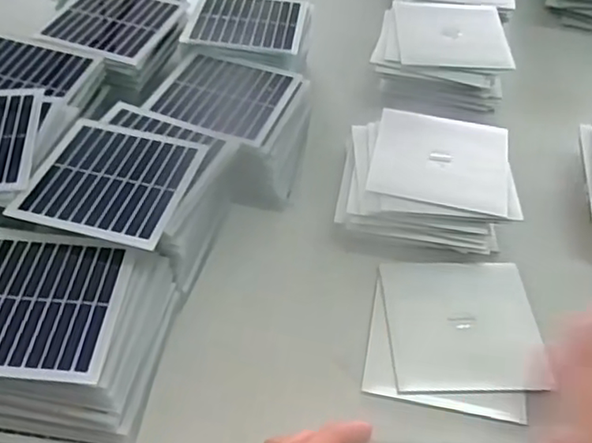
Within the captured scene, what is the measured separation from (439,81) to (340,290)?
0.694 ft

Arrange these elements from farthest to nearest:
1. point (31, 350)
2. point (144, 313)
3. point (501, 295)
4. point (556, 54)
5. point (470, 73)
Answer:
point (556, 54), point (470, 73), point (501, 295), point (144, 313), point (31, 350)

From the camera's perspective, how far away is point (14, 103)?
40.9 centimetres

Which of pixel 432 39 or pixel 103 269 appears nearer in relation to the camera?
pixel 103 269

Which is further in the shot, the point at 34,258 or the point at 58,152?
the point at 58,152

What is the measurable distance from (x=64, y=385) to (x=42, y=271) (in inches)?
2.73

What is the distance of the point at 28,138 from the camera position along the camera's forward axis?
0.394 m

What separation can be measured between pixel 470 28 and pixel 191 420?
39.0cm

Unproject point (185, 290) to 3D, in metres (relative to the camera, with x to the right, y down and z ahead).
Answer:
(-0.066, 0.041, 0.378)

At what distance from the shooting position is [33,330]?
1.047 feet

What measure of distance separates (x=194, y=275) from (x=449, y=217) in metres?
0.164

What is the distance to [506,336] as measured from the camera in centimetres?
37.2

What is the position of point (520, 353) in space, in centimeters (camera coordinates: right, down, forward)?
(12.9, 7.6, 36.3)

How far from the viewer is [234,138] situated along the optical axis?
416mm

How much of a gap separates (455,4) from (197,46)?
0.238m

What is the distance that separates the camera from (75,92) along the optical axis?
445 millimetres

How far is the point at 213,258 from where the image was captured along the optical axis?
0.404 meters

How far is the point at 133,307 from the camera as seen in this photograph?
33.8 centimetres

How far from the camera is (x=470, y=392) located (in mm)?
349

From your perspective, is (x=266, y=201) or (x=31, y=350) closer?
(x=31, y=350)

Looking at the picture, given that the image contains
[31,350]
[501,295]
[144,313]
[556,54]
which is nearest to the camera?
[31,350]

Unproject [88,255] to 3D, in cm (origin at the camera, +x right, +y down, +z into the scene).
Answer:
(-11.6, 1.9, 35.3)

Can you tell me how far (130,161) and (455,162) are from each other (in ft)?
0.698
